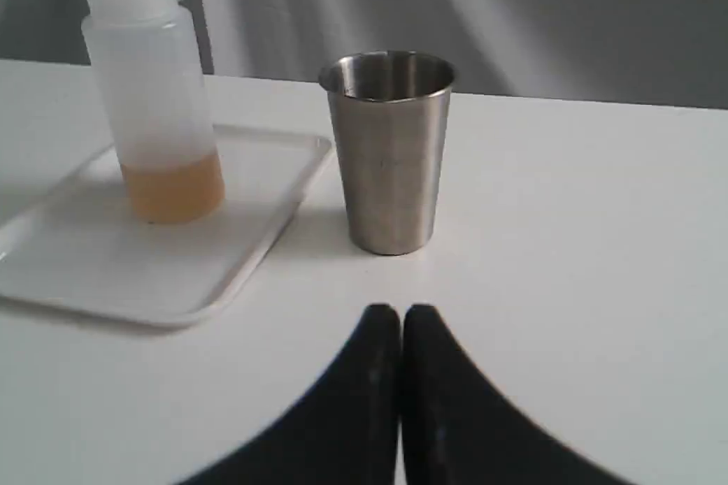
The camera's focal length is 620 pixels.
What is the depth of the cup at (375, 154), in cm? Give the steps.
True size ≈ 14.7 cm
Edge pixels: (362, 248), (390, 51)
Size in pixels = sqrt((390 - 362)^2 + (248 - 51)^2) = 199 px
Depth = focal length * true size / size in pixels = 620 * 14.7 / 199 = 45.8 cm
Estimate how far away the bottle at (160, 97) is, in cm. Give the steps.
True size ≈ 6.7 cm
Edge pixels: (104, 108), (203, 89)
Size in pixels = sqrt((203 - 104)^2 + (108 - 89)^2) = 101 px
Depth = focal length * true size / size in pixels = 620 * 6.7 / 101 = 41.1 cm
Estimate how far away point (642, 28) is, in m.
1.22
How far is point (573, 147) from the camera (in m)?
0.62
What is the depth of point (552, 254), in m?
0.46
